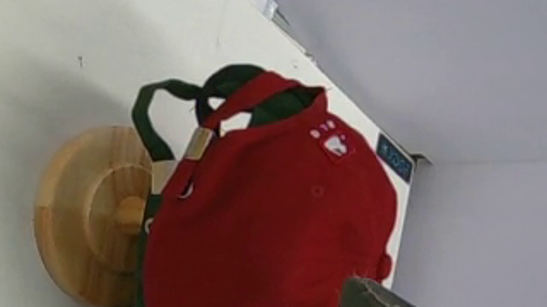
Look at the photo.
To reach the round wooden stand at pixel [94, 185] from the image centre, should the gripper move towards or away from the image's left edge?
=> Towards.
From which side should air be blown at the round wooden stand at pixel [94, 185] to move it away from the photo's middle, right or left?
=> Right.
